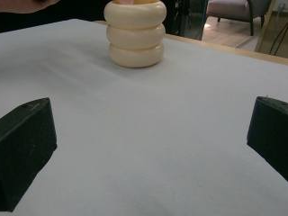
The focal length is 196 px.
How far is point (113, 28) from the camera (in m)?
0.316
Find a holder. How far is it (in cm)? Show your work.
Location: (136, 34)
Edges: (106, 34), (164, 34)
Apparent span = 164 - 106 = 58 px
Real span ≈ 9.6 cm
Distance = focal length × real span / apparent span = 196 × 9.6 / 58 = 32.4 cm
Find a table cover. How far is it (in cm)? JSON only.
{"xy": [150, 135], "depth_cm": 20.4}
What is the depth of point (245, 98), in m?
0.257
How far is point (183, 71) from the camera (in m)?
0.329
